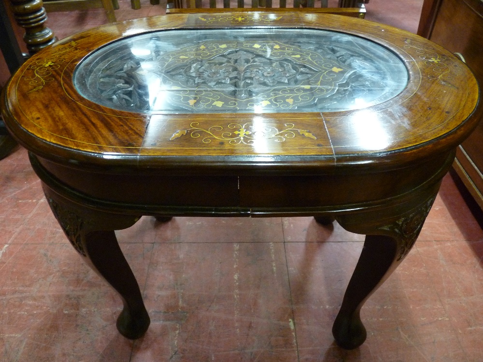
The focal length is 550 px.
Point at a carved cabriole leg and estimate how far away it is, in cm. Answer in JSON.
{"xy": [376, 261], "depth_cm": 85.4}
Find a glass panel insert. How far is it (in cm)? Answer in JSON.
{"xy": [240, 72], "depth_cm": 93.8}
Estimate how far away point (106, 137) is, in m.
0.735
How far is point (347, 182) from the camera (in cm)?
73.1
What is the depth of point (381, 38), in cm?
101.3
